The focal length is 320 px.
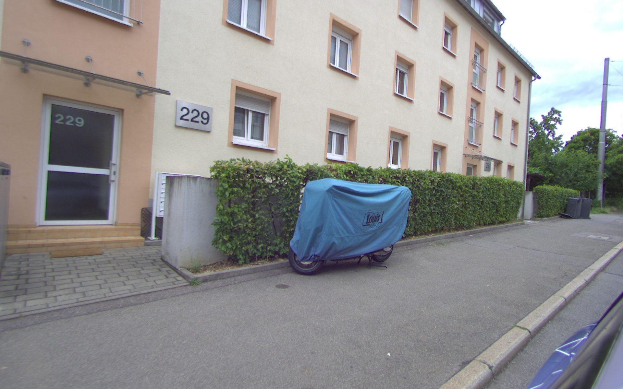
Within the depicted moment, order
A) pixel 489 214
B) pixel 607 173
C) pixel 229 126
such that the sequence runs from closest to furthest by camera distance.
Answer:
pixel 229 126 → pixel 489 214 → pixel 607 173

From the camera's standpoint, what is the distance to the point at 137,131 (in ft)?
19.9

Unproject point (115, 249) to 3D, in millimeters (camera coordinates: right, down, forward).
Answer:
(-3181, 930, 5328)

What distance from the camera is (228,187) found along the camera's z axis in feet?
14.4

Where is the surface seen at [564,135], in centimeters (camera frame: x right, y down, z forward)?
(2164, -449, 2713)

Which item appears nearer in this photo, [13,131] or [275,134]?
[13,131]

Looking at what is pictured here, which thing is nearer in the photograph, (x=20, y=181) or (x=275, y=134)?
(x=20, y=181)

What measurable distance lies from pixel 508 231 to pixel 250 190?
28.8 feet

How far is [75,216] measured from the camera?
5640 mm

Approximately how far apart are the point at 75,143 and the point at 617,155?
30828 millimetres

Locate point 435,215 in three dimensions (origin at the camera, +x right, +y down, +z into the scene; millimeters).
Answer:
(3240, 597, 8114)

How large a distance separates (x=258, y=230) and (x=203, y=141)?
3.09 meters

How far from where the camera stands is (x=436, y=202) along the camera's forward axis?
8.09 metres

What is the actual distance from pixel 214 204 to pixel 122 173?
259 cm

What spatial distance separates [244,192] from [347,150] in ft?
19.6

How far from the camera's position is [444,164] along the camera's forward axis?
46.0 feet

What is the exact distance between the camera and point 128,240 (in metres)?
5.56

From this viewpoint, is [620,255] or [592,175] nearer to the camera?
[620,255]

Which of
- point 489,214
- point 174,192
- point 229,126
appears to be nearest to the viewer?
point 174,192

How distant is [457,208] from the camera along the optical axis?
892 cm

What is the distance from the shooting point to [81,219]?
5681mm

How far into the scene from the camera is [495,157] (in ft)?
57.2

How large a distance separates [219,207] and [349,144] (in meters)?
6.57
